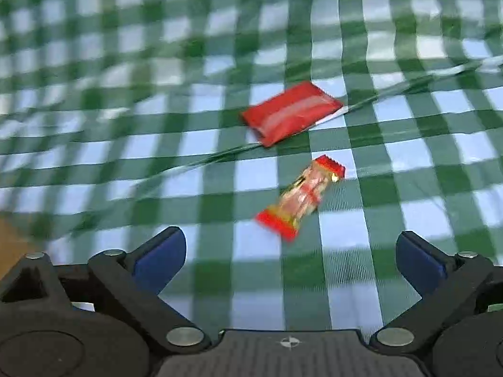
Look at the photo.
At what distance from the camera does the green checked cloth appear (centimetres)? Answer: 37.0 centimeters.
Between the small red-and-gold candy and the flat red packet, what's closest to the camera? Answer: The closer one is the small red-and-gold candy.
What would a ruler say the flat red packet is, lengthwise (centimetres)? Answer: Roughly 7.9 centimeters.
